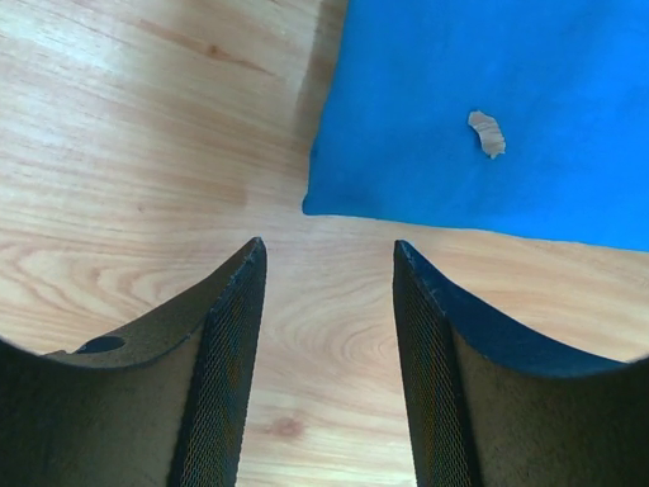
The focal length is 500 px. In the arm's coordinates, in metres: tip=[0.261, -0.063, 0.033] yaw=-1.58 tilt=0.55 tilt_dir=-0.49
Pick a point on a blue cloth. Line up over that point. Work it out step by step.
Blue cloth: at (555, 5)
Going straight down, the gripper lands at: (308, 218)
Offset right in the image ~ 0.072 m
Offset up in the image ~ 0.071 m
Image right, in the arm's axes = (cos(yaw), sin(yaw)) = (cos(-1.58), sin(-1.58)) = (-0.009, -1.000)
Image up, in the arm's axes = (-sin(yaw), cos(yaw)) = (1.000, -0.009)
Move = offset right * image right + offset up * image up = 0.072 * (-0.009, -1.000) + 0.071 * (1.000, -0.009) = (0.070, -0.073) m
New position = tip + move = (0.261, -0.063) + (0.070, -0.073) = (0.331, -0.136) m
Length of the move = sqrt(0.070**2 + (-0.073)**2) = 0.101 m
Lined up already (within 0.02 m)? 0.101 >= 0.02, so no
